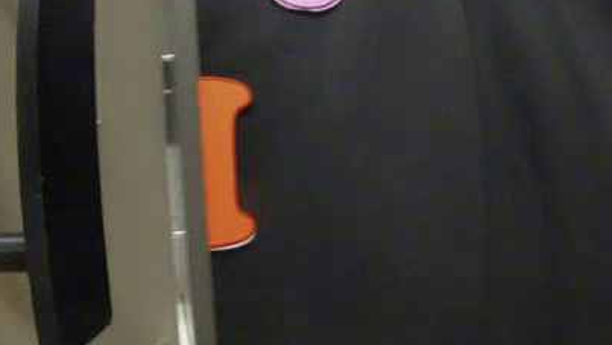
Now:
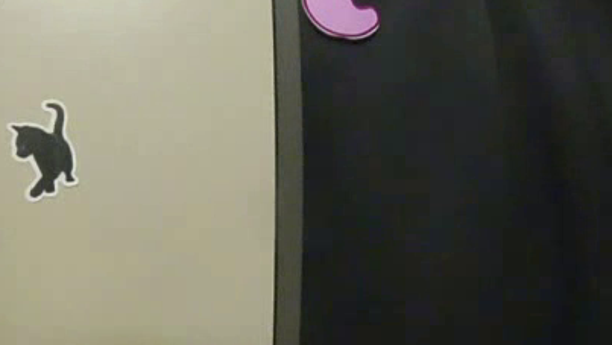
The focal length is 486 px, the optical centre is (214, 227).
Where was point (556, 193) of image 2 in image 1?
[537, 158]
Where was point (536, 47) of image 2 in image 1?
[506, 10]
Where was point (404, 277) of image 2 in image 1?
[382, 252]
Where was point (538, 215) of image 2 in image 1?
[520, 181]
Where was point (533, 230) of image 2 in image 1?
[516, 197]
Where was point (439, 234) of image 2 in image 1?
[416, 206]
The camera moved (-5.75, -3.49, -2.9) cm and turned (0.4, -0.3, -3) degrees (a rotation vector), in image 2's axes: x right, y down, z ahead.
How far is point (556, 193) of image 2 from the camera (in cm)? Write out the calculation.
Same point in image 1: (537, 158)
Lens distortion: too large to triangulate
Depth ≈ 80.3 cm
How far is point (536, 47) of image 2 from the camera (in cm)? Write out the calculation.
Same point in image 1: (506, 10)
Lens distortion: too large to triangulate
Depth ≈ 82.6 cm
